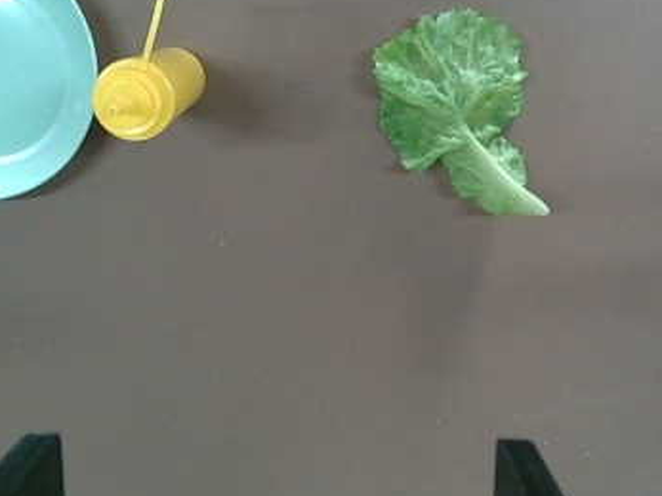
Comparing the spot at pixel x=525, y=454 with the spot at pixel x=498, y=248, the nearer to the camera is the spot at pixel x=525, y=454.
From the viewpoint of this photo, the spot at pixel x=468, y=409 is sixty-four centimetres away.
Relative to the camera, the spot at pixel x=455, y=414 sits at a depth of sixty-four centimetres.
